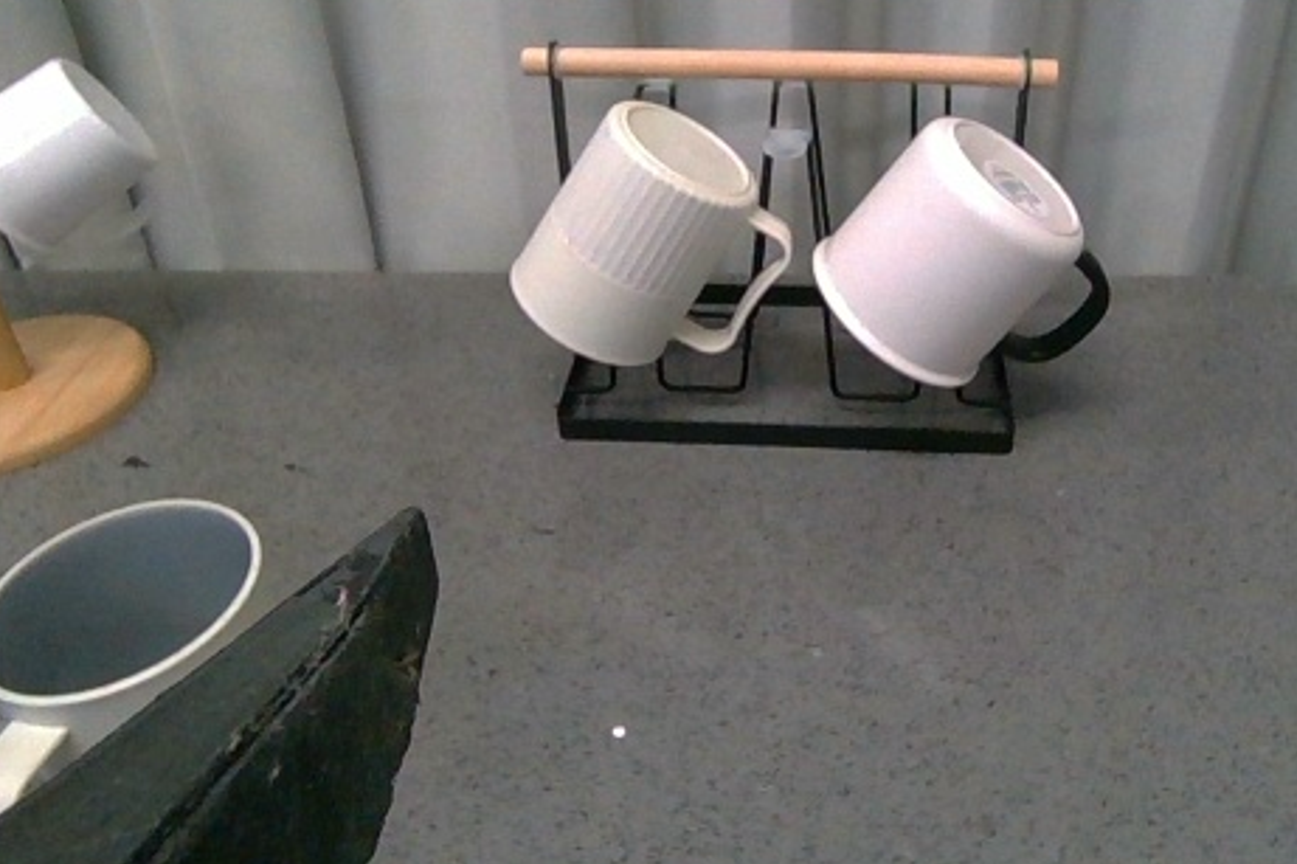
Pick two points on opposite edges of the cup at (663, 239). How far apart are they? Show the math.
True size ~ 11.6 cm
Opposite edges: (587, 355), (727, 144)
Size in the image = sqrt((727 - 587)**2 + (355 - 144)**2) = 253 px
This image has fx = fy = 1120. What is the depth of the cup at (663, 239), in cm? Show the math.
Depth = focal length * true size / size in the image = 1120 * 11.6 / 253 = 51.4 cm
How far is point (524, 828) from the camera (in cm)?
37.7
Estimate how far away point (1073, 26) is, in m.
0.662
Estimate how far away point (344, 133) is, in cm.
66.9
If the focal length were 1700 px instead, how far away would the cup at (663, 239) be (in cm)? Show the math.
Depth = focal length * true size / size in the image = 1700 * 11.6 / 253 = 77.9 cm
